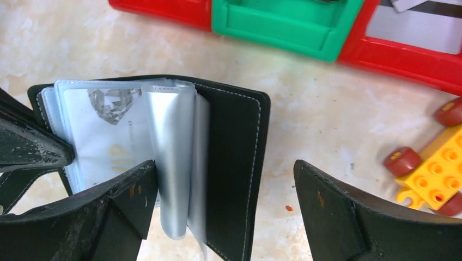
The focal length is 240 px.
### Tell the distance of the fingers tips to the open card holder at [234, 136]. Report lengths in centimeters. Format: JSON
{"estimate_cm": 2.5}

